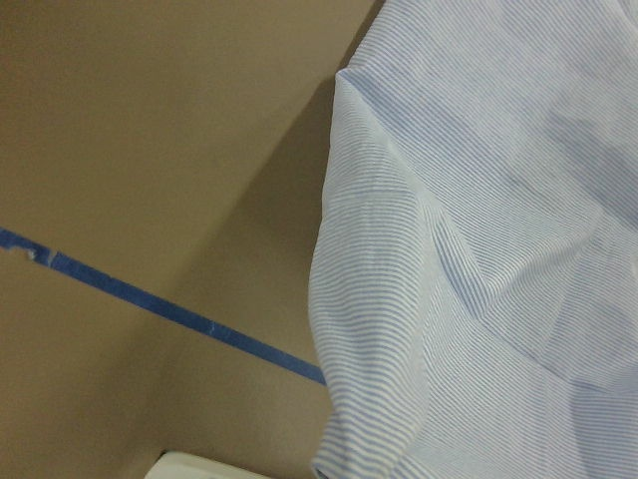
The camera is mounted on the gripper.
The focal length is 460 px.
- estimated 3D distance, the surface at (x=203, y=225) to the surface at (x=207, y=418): 12 cm
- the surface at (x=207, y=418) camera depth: 29 cm
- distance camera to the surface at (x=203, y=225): 27 cm
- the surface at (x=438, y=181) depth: 28 cm
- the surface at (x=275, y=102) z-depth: 27 cm
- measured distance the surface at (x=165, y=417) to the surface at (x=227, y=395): 4 cm
